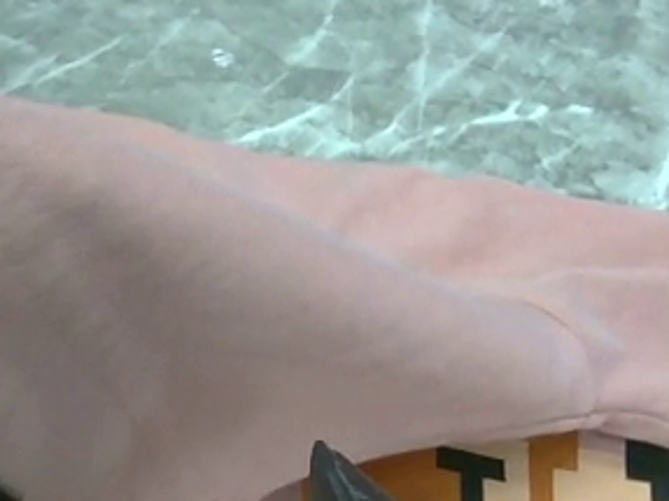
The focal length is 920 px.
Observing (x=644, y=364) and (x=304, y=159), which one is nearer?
(x=644, y=364)

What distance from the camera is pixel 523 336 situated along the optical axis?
211 mm

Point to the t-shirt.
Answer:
[131, 297]

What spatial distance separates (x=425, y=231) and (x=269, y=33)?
0.286 feet

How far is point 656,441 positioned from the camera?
0.867ft

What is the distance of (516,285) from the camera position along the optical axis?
275mm

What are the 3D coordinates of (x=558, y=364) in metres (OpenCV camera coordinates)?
(0.051, 0.027, 0.221)

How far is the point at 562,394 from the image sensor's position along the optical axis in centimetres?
22.4

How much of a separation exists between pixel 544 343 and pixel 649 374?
6.2 cm

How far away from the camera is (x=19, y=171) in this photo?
0.092 metres

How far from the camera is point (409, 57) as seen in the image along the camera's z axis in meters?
0.322

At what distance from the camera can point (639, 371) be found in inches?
10.38

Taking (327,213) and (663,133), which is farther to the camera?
(663,133)

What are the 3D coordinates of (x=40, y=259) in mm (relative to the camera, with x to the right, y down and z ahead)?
(-32, 1, 97)

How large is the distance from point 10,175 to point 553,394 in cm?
16.0

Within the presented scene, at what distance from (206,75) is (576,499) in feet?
0.560

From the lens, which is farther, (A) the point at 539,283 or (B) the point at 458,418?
(A) the point at 539,283

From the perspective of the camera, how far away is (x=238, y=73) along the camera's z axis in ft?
0.999
